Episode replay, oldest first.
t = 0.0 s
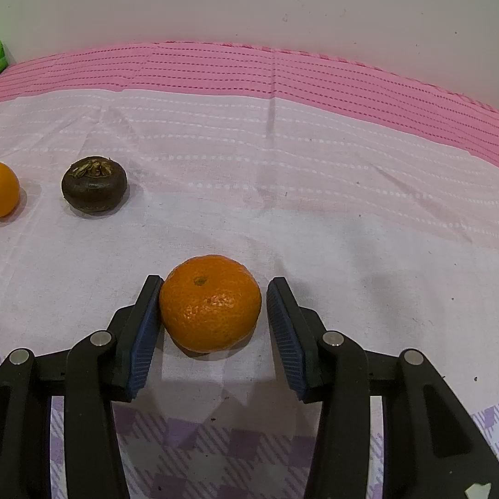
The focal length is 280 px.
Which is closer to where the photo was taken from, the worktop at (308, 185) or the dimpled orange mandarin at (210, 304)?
The dimpled orange mandarin

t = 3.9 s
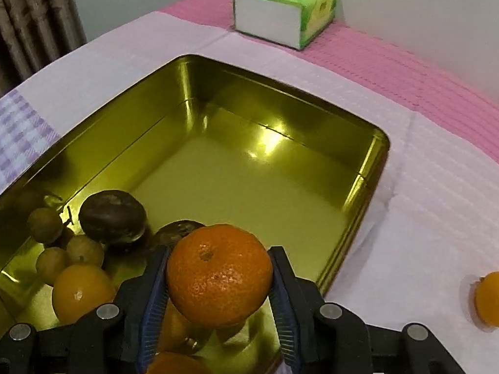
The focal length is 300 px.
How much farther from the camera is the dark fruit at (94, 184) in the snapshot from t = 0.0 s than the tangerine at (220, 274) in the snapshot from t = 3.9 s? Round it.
5 cm

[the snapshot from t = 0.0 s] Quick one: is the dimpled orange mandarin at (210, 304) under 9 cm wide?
Yes

